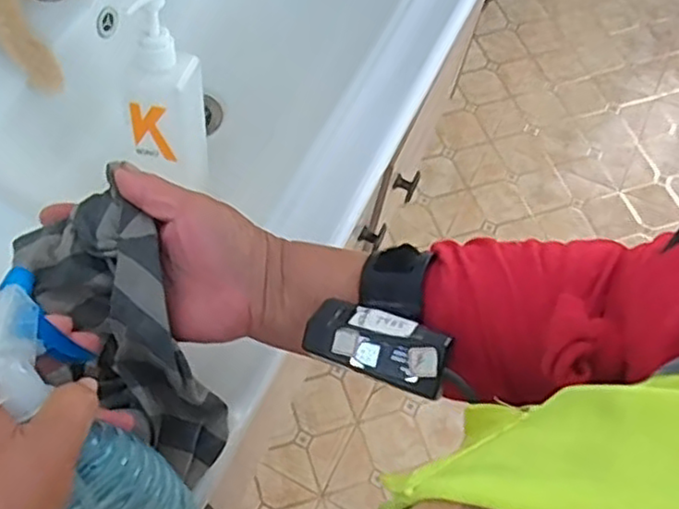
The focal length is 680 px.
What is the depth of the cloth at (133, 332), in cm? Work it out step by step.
Edge pixels: (36, 228), (195, 490)
Physical size ≈ 18.8 cm
Apparent size = sqrt((195 - 36)^2 + (490 - 228)^2) = 306 px
Depth = focal length * physical size / apparent size = 680 * 18.8 / 306 = 41.8 cm
